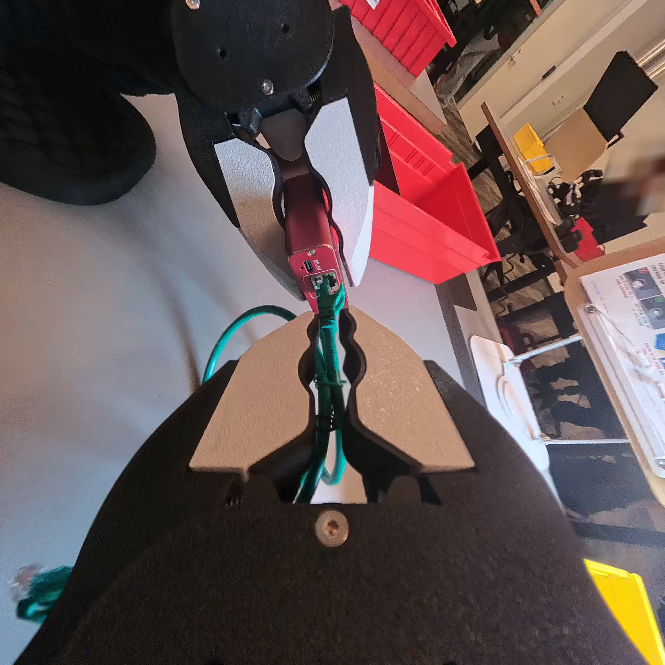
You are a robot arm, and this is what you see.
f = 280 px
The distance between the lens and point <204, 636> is 4cm.
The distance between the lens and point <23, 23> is 16cm.
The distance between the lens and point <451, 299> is 51cm.
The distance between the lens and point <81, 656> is 4cm.
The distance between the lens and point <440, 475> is 6cm.
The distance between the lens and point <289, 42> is 12cm.
